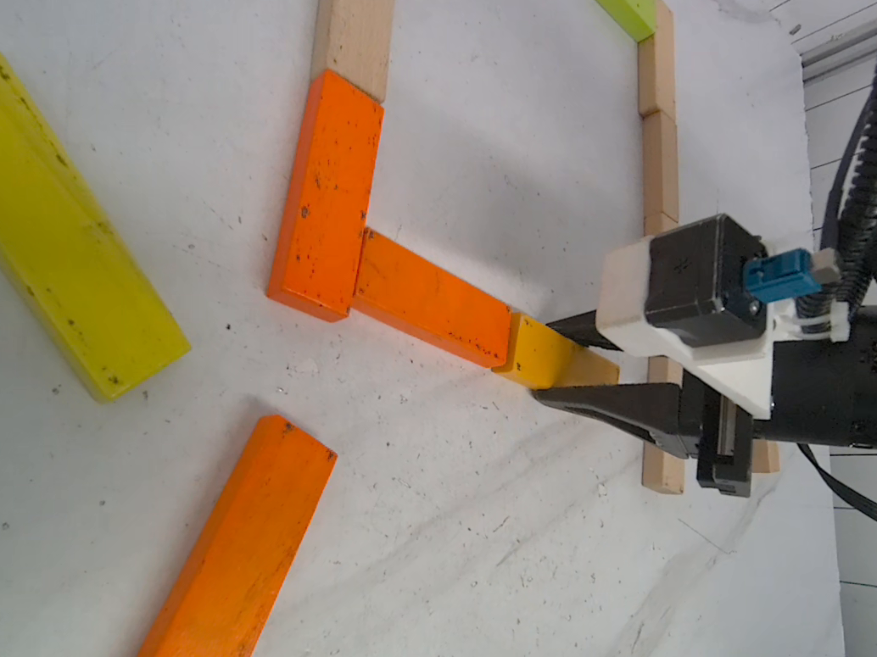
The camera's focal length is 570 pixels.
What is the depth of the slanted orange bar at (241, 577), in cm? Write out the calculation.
Real size ≈ 3.0 cm
Edge pixels: (192, 551), (276, 595)
Size in the image = sqrt((276 - 192)^2 + (595 - 551)^2) = 95 px
Depth = focal length * real size / size in the image = 570 * 3.0 / 95 = 18.0 cm
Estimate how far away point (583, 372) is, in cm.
31.6
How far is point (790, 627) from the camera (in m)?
0.528
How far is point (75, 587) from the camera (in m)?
0.162
